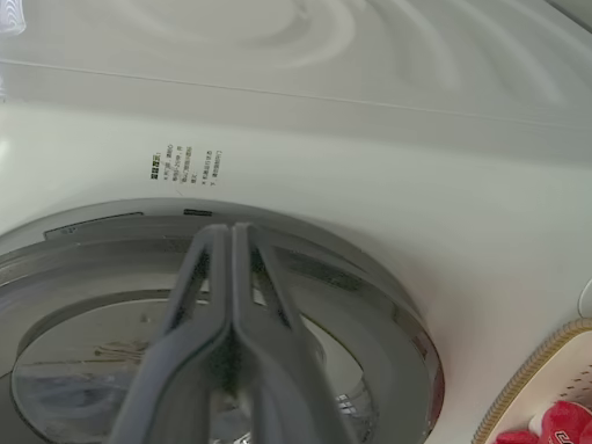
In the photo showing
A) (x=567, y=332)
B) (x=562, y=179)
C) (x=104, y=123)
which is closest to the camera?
(x=104, y=123)

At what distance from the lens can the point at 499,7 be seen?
74.9 cm

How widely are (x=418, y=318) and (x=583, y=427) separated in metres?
0.208

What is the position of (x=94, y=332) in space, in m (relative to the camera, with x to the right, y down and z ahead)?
(-0.184, 0.099, 0.499)

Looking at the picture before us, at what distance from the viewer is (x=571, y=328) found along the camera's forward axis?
54.4 centimetres

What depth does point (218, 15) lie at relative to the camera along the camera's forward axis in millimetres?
546

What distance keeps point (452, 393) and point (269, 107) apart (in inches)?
14.65

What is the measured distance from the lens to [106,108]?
374mm

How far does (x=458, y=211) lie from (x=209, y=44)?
0.811 feet

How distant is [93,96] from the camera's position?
1.243 ft

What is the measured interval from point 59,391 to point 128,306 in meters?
0.153

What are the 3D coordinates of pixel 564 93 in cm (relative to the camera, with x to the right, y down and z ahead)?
(23.2, -11.5, 53.4)

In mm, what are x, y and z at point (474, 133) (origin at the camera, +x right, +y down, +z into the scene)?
(128, -66, 440)

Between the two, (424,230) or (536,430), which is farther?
(536,430)

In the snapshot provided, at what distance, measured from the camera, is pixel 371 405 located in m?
0.551

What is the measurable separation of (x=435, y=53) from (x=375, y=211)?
0.200 metres

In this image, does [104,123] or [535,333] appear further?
[535,333]

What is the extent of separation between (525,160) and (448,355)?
0.219 m

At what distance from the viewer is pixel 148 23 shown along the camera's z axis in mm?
495

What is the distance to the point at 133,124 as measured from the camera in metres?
0.377

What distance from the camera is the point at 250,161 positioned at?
1.338 ft

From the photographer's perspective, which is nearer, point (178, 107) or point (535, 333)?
point (178, 107)

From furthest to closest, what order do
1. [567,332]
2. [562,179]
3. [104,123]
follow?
[567,332] > [562,179] > [104,123]
